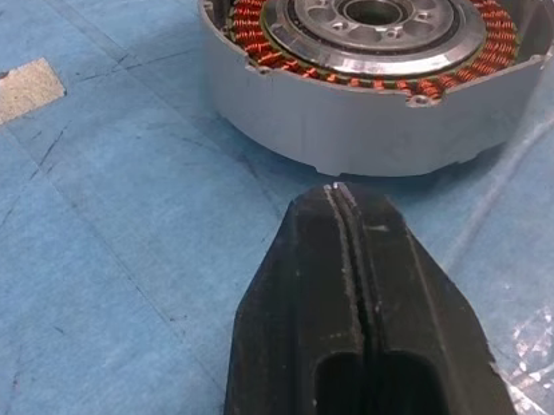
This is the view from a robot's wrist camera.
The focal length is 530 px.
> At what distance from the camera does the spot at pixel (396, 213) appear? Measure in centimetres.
8.5 centimetres
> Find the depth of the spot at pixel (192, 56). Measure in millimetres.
174 millimetres
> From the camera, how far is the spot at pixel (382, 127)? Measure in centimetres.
11.5 centimetres
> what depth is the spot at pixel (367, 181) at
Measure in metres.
0.136 metres
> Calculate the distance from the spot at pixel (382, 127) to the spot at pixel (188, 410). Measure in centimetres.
6.9 centimetres
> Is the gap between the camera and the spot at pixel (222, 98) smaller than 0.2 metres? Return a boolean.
true
